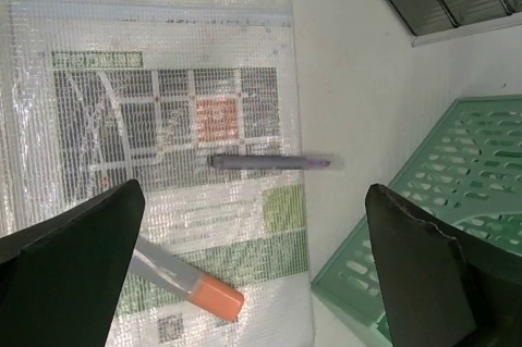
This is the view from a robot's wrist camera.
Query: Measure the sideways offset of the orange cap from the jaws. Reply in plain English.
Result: Measured sideways from the fingers, the position of the orange cap is 4.0 centimeters to the left.
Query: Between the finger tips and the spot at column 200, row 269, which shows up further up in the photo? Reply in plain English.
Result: The finger tips are further up in the photo.
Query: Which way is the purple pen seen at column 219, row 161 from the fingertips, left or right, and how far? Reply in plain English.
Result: The left/right gap between the gripper fingers and the purple pen measures 3.6 centimeters to the left.
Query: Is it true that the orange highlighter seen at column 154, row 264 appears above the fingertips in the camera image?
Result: No.
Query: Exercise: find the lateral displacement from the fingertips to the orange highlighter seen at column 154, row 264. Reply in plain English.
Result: The arm's lateral step to align the jaws with the orange highlighter is 8.0 centimeters to the left.
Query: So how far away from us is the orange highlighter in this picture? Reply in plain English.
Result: The camera is separated from the orange highlighter by 31.2 centimeters.
